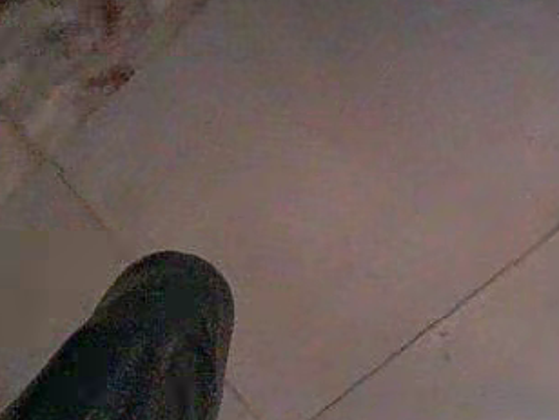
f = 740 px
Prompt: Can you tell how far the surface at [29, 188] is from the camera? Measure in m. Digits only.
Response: 0.76

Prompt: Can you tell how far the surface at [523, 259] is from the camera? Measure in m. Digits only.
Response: 0.59

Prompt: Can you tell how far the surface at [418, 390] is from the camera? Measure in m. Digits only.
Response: 0.62

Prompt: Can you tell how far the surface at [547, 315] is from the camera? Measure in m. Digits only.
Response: 0.58

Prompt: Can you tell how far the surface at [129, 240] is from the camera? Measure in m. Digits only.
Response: 0.72

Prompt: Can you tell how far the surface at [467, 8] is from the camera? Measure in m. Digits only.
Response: 0.60

